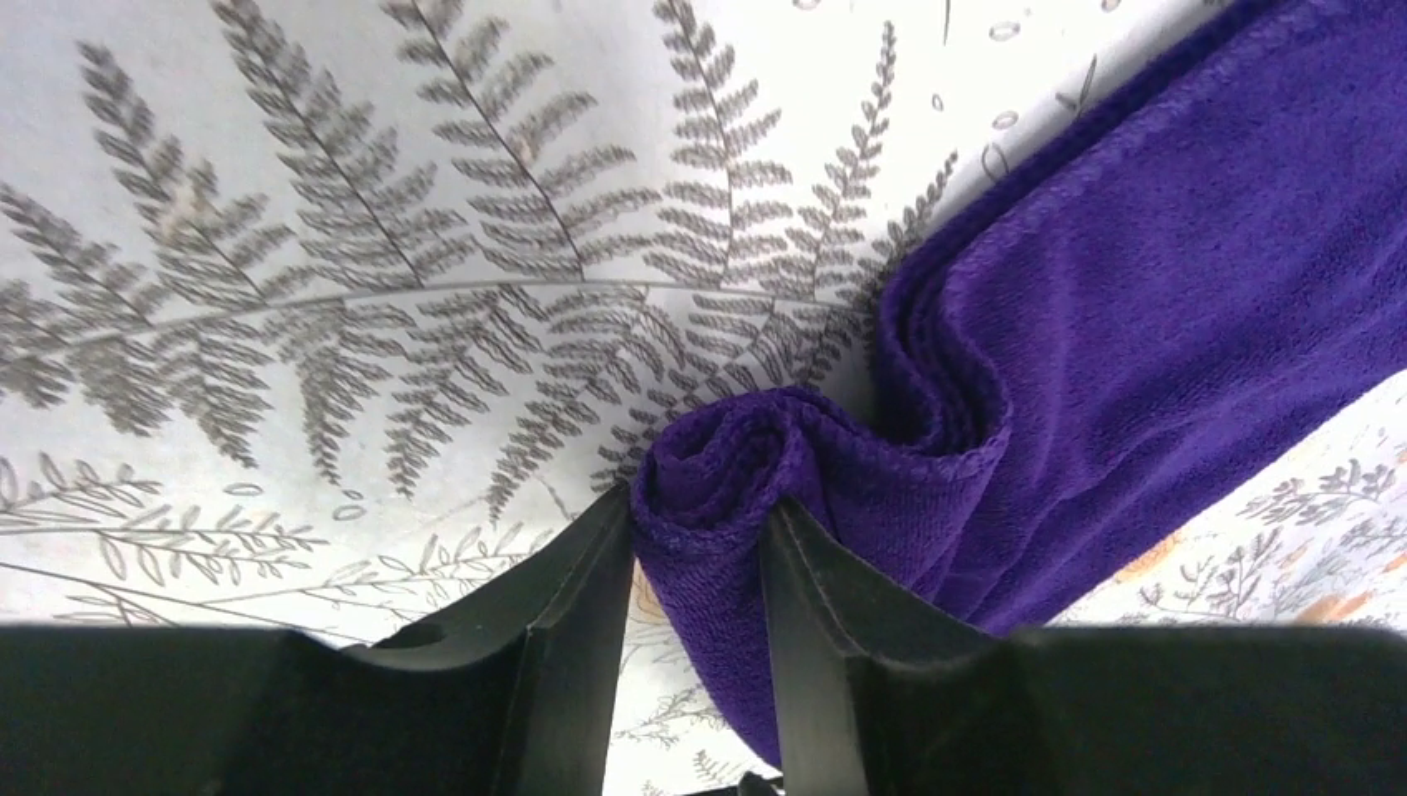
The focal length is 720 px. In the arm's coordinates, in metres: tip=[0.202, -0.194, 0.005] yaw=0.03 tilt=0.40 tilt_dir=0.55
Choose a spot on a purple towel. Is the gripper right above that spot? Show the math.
Purple towel: at (1145, 315)
Spot straight below the gripper: (694, 498)
Error right in the picture ≈ 0.106 m
Error up in the picture ≈ 0.025 m
Picture right, in the arm's axes = (cos(yaw), sin(yaw)) = (cos(0.03), sin(0.03)) = (1.000, 0.030)
Picture up, in the arm's axes = (-sin(yaw), cos(yaw)) = (-0.030, 1.000)
Move = error right × picture right + error up × picture up = 0.106 × (1.000, 0.030) + 0.025 × (-0.030, 1.000) = (0.105, 0.028) m
Target = tip + move = (0.202, -0.194) + (0.105, 0.028) = (0.307, -0.166) m
Length of the move = √(0.105² + 0.028²) = 0.109 m
Lined up (within 0.02 m)? 0.109 ≥ 0.02, so no
